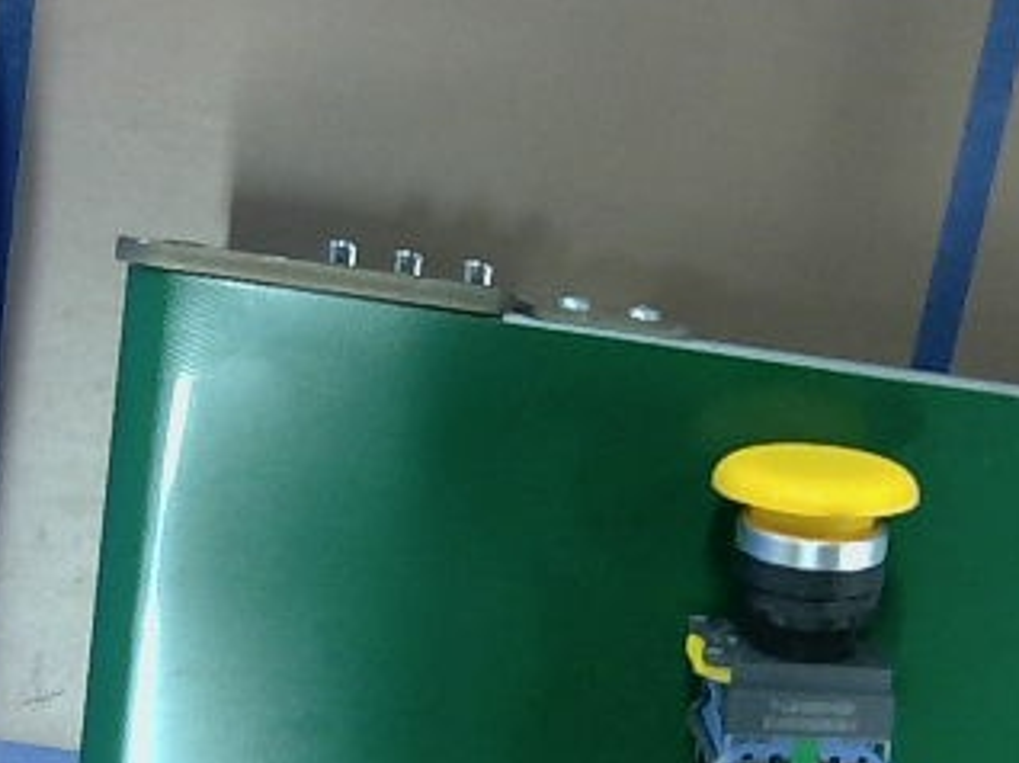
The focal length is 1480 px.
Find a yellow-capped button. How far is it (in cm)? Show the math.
Position in the image: (799, 485)
Opposite edges: (712, 478), (915, 504)
Size in pixels = √((915 - 712)² + (504 - 478)²) = 205 px
Physical size ≈ 4.1 cm
Depth = focal length × physical size / size in pixels = 1480 × 4.1 / 205 = 29.6 cm
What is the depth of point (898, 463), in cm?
31.5
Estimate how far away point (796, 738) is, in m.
0.305
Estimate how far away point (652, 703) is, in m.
0.327
